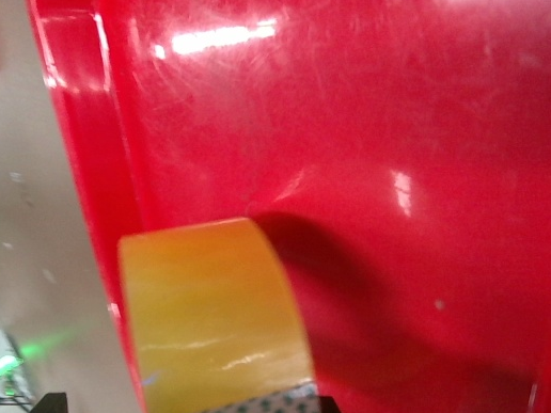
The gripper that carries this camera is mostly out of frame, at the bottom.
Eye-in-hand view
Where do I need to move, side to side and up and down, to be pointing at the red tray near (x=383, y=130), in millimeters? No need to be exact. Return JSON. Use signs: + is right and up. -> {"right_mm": 59, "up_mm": 101}
